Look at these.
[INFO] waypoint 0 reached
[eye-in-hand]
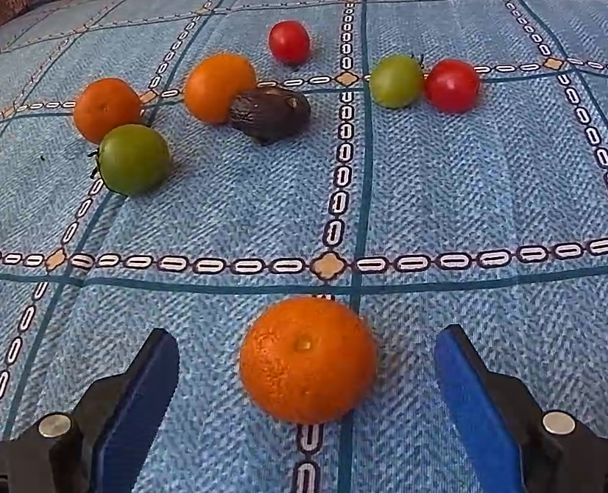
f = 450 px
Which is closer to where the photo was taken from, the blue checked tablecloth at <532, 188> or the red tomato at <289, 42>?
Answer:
The blue checked tablecloth
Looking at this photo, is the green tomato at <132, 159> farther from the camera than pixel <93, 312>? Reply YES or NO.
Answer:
YES
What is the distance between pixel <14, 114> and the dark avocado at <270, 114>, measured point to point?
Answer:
21.8 centimetres
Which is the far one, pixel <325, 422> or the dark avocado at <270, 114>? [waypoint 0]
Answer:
The dark avocado at <270, 114>
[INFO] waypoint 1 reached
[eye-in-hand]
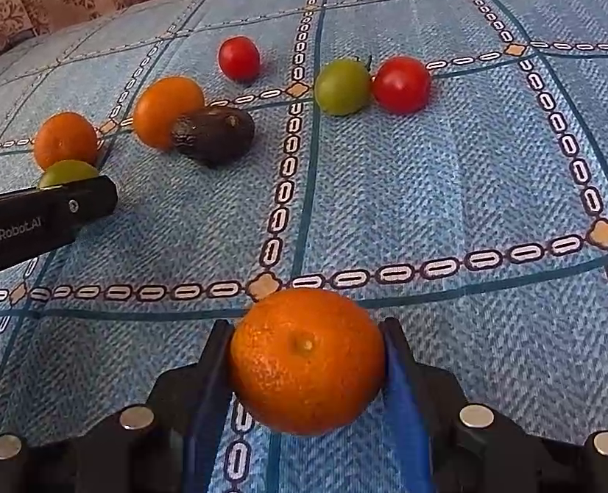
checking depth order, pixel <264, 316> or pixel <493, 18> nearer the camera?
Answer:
Pixel <264, 316>
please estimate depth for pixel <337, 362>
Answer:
9.7 centimetres
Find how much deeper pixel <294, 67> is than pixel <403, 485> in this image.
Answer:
14.4 centimetres
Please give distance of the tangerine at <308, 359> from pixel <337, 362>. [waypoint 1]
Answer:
0.6 centimetres
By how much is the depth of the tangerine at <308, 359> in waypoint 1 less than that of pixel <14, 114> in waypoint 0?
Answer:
18.0 centimetres
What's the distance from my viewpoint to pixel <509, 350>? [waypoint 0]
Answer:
13.7 centimetres
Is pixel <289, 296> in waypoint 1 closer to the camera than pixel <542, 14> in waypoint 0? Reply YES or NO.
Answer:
YES
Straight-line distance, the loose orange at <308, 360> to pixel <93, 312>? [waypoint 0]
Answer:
9.9 centimetres
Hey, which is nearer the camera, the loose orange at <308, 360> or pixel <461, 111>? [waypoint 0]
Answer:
The loose orange at <308, 360>
